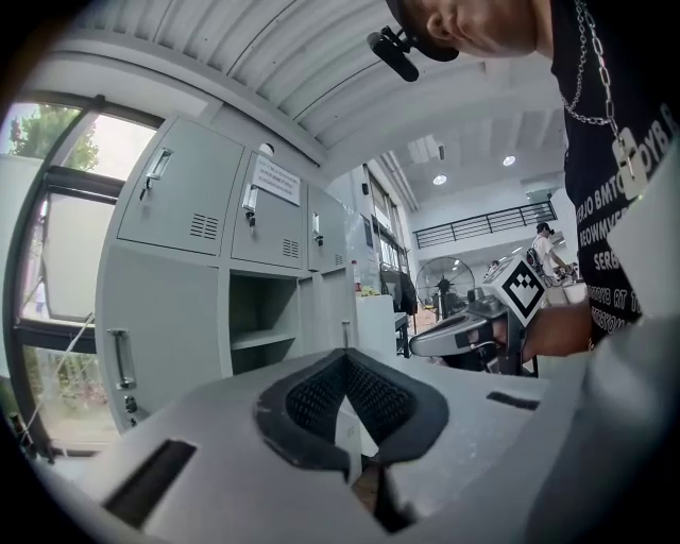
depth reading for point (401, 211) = 19.6 ft.
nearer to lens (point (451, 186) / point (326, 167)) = Point (326, 167).
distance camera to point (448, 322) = 0.7 ft.
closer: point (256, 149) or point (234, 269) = Point (234, 269).
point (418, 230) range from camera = 20.7 ft.
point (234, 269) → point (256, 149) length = 1.6 ft.
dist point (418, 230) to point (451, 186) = 7.2 ft.
